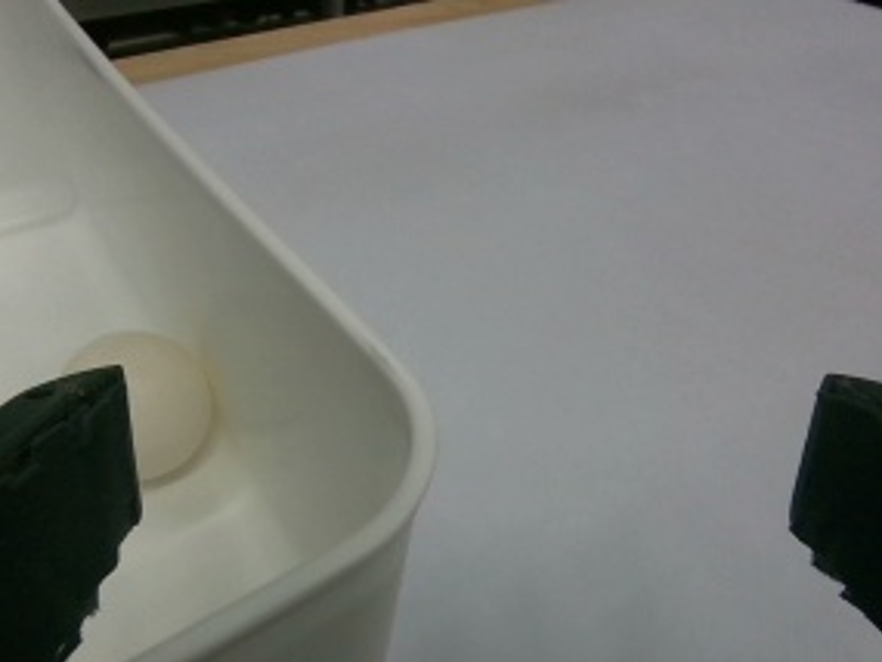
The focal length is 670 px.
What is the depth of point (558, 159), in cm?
34.0
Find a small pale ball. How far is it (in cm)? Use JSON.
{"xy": [153, 400], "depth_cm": 18.0}
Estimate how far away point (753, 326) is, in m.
0.253
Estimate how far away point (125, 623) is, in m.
0.162
